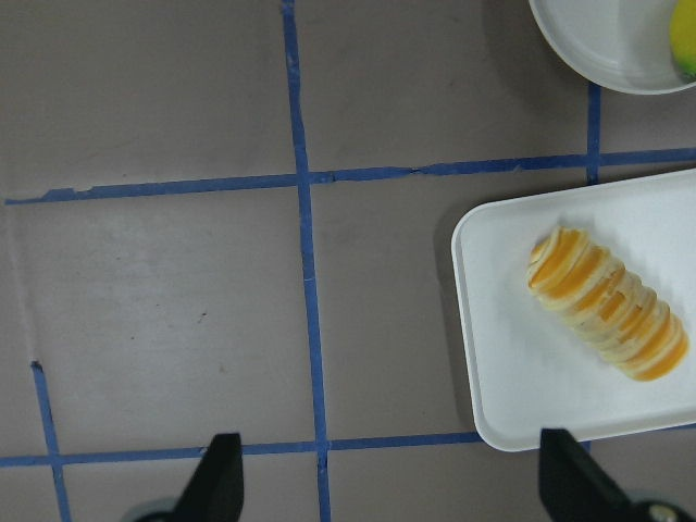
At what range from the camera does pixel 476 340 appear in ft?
1.435

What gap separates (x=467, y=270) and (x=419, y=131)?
4.81 inches

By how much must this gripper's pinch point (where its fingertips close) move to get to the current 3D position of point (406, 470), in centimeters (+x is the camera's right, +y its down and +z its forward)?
(3.9, 13.3, 30.0)

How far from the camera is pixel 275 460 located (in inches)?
18.11

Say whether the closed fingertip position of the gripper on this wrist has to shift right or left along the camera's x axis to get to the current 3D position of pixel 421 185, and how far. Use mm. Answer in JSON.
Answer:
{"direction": "right", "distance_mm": 47}

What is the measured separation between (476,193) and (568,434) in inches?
11.78

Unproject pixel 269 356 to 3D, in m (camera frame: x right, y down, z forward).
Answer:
(-0.071, 0.083, 0.443)

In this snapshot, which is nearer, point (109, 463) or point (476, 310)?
point (476, 310)

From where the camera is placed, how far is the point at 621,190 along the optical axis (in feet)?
1.358

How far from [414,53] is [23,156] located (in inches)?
12.96

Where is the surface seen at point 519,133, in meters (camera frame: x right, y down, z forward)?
(0.137, -0.104, 0.410)

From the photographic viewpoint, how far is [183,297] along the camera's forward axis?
1.425ft

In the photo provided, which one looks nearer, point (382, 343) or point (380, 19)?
point (380, 19)

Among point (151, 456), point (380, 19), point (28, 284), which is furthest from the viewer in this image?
point (151, 456)

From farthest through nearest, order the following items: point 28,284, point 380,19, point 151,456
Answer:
point 151,456, point 28,284, point 380,19

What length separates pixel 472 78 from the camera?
0.403 m

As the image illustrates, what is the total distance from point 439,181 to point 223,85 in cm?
19.1

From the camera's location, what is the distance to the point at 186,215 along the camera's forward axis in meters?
0.422

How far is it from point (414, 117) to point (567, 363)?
24.9 centimetres

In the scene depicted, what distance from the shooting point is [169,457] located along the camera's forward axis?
0.460 meters

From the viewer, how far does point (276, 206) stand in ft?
1.381

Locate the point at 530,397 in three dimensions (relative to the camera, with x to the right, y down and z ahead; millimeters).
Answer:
(159, 120, 446)

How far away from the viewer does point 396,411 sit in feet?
1.480

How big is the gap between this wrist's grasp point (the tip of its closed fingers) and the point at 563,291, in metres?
0.277

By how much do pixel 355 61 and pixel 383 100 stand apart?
0.038 metres

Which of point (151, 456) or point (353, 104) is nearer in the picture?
point (353, 104)

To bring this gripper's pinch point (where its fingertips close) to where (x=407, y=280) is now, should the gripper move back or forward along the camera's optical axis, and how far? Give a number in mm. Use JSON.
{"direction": "forward", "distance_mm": 271}
